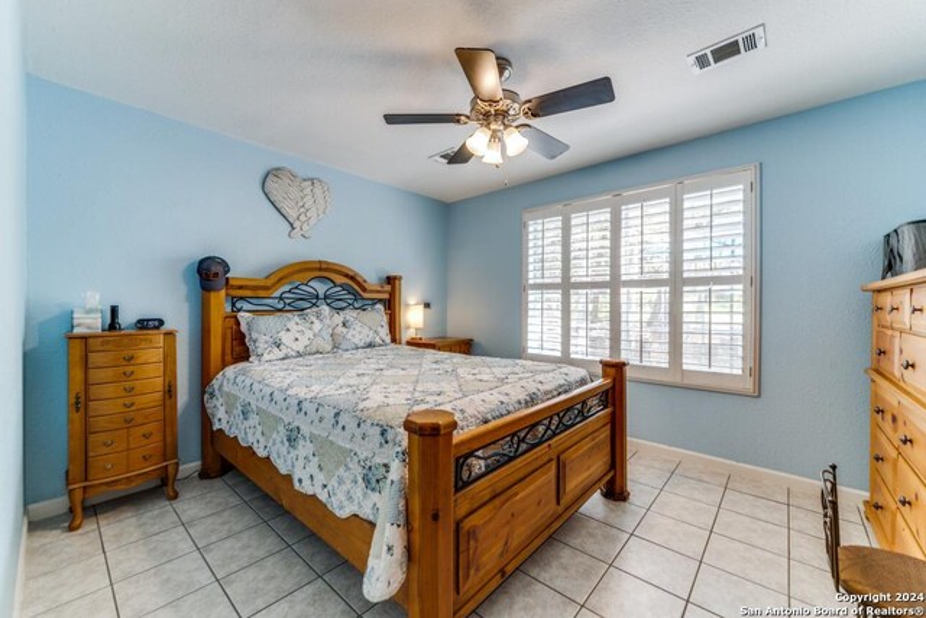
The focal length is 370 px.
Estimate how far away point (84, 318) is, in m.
2.357
